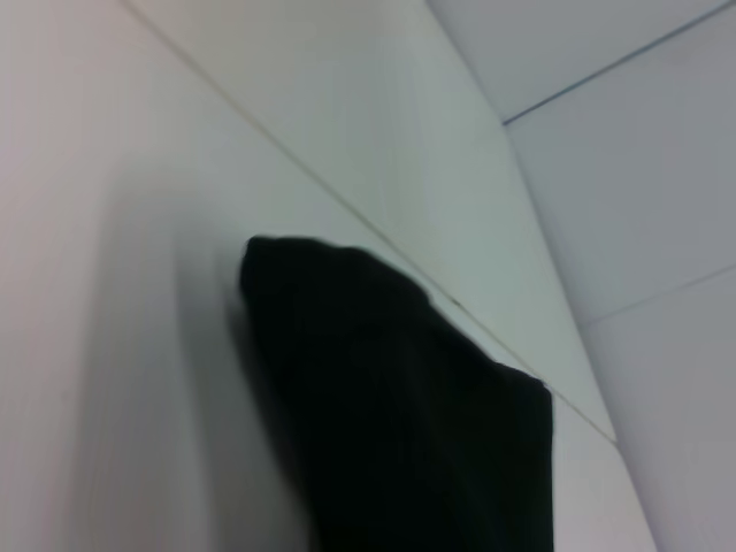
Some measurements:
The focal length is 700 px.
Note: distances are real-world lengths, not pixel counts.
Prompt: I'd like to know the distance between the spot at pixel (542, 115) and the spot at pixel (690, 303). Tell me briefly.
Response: Somewhere around 34.9 centimeters.

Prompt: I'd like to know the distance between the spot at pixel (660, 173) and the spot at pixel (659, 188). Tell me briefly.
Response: Somewhere around 2.1 centimeters.

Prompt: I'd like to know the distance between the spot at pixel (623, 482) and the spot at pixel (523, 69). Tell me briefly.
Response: Somewhere around 56.2 centimeters.

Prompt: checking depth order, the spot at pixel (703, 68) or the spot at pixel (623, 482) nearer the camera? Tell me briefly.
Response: The spot at pixel (623, 482), by the look of it.

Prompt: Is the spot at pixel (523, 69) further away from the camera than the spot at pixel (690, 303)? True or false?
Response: True.

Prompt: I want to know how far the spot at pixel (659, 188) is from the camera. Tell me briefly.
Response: Depth: 89.8 centimeters.

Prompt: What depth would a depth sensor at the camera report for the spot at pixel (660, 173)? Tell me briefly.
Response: Depth: 90.3 centimeters.

